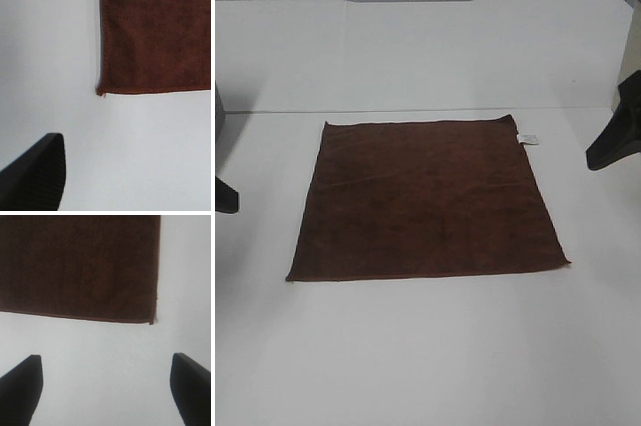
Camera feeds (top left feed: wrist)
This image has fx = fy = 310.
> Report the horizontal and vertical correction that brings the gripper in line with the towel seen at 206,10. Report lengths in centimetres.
7.0cm to the right, then 1.8cm up
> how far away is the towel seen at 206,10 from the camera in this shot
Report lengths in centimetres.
32.2cm
